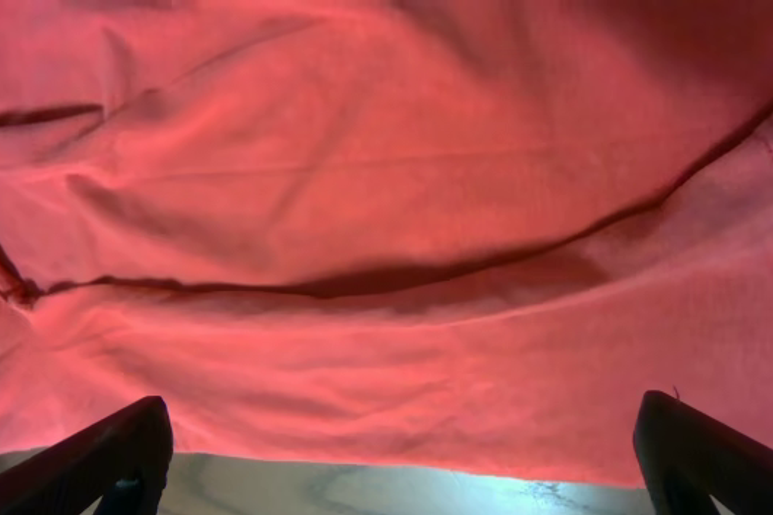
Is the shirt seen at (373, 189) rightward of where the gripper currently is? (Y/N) N
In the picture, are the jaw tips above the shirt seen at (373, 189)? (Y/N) N
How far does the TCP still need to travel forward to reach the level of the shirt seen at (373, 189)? Roughly 151 mm
